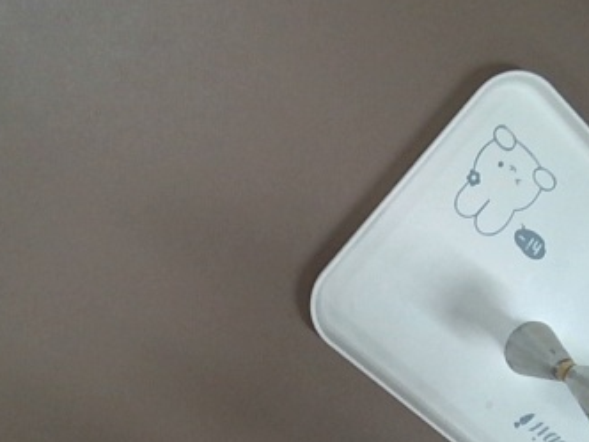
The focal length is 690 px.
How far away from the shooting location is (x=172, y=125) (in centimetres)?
42.4

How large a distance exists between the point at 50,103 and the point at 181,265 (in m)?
0.120

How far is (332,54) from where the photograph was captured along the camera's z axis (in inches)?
17.04

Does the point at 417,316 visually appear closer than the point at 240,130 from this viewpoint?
No

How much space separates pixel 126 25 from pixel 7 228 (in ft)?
0.452

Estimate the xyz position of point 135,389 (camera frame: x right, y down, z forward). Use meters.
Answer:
(-0.102, 0.109, 0.442)

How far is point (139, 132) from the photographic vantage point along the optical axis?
1.385 ft

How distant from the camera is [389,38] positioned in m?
0.436

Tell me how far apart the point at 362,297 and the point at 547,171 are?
0.152 meters

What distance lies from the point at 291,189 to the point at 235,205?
3.7cm

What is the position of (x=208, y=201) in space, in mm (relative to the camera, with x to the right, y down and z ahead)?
(-53, -11, 434)

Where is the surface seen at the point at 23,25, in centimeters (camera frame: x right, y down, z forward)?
(-15.1, -10.8, 40.5)

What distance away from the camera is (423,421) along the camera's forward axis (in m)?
0.476

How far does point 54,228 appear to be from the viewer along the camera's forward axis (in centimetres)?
42.2

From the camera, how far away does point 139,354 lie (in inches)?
17.29

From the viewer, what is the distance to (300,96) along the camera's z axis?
433 mm

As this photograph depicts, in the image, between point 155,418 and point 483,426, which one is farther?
point 483,426

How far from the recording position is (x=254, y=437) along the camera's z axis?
458 millimetres

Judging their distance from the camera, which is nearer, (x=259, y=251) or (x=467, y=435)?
(x=259, y=251)

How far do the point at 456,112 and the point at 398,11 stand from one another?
0.240ft

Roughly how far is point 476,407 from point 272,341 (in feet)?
0.515
